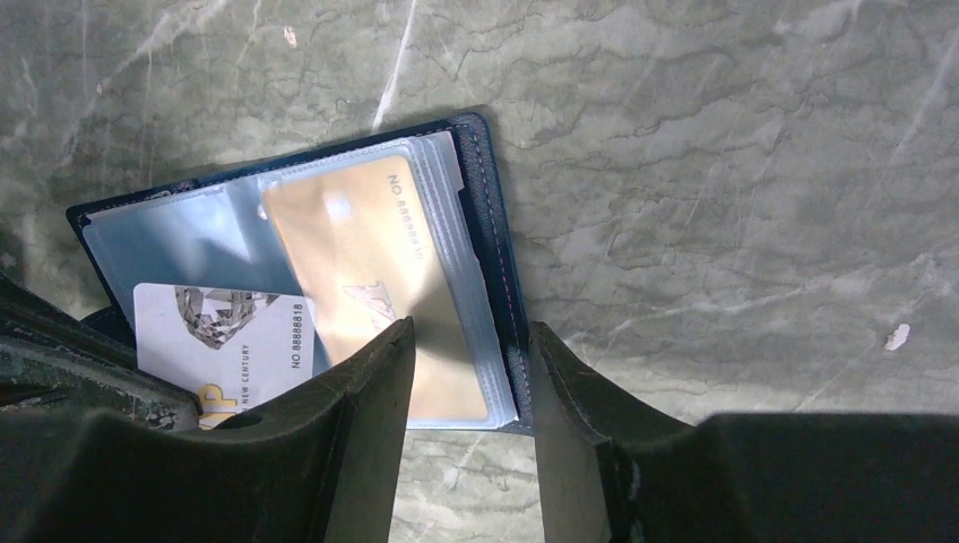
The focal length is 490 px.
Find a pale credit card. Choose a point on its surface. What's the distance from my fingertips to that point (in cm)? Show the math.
Where the fingertips would meet: pixel (469, 331), depth ≈ 14.9 cm
Pale credit card: pixel (224, 339), depth ≈ 16.8 cm
Forward = object depth - fingertip depth = 16.8 - 14.9 = 1.9 cm
Right of the fingertips ≈ -8.5 cm
Down from the fingertips ≈ 0.6 cm
Distance = sqrt(forward^2 + right^2 + down^2) = sqrt(1.9^2 + (-8.5)^2 + 0.6^2) = 8.7 cm
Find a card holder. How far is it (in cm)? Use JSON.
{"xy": [481, 195], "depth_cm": 14.1}
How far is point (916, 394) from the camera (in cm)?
13.4
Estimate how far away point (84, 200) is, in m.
0.187
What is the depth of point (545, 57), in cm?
12.7
